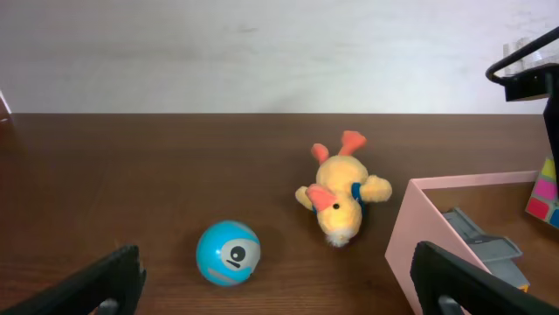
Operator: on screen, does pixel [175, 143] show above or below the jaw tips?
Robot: Above.
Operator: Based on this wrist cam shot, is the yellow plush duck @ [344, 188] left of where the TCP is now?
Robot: No.
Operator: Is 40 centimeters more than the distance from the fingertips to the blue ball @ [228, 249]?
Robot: Yes.
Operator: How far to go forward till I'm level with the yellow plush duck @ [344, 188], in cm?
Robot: 20.8 centimeters.
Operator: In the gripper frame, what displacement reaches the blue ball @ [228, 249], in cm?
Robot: Left 4.4 centimeters; down 10.3 centimeters; forward 11.1 centimeters.
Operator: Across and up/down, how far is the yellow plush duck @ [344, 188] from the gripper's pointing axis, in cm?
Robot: Right 7.4 centimeters; down 10.3 centimeters.
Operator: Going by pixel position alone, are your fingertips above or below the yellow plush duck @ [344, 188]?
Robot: Below.
